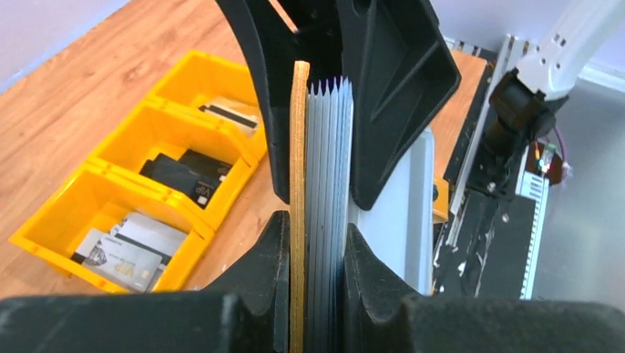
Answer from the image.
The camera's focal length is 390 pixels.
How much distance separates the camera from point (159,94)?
572 millimeters.
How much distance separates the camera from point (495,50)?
838 millimeters.
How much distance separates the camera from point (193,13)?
798 millimeters.
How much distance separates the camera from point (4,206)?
541 millimeters.
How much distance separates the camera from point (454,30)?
851 millimeters.
